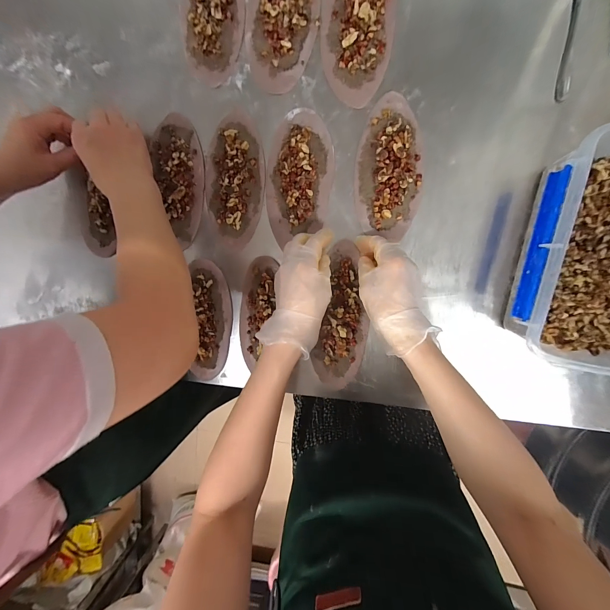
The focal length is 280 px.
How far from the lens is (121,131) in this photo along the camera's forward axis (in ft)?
1.184

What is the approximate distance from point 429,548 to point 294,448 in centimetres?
35.9

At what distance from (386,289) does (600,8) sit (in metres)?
0.416

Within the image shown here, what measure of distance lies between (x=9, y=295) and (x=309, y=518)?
2.086ft

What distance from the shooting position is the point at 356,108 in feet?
1.241

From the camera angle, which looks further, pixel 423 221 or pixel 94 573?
pixel 94 573

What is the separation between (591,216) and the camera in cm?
34.6

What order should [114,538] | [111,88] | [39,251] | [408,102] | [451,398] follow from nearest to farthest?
1. [451,398]
2. [408,102]
3. [111,88]
4. [39,251]
5. [114,538]

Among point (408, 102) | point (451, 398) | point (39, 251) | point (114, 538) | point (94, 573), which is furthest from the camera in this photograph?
point (114, 538)

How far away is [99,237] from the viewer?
436 mm

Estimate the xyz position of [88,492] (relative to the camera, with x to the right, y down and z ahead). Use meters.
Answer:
(-0.258, 0.224, 0.336)

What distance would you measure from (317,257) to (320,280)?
0.097ft

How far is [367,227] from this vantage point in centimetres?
39.8

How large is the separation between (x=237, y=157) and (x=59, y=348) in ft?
1.035

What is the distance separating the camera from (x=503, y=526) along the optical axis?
0.922 ft

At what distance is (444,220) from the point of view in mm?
388

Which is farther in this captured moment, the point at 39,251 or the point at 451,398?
the point at 39,251

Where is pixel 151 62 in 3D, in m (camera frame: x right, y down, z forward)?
(-0.216, -0.341, 0.397)

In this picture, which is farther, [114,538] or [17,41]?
[114,538]

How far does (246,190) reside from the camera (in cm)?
40.2

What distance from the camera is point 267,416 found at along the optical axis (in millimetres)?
317

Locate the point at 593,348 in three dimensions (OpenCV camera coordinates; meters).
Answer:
(0.358, 0.054, 0.350)

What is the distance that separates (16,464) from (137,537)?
1.610m
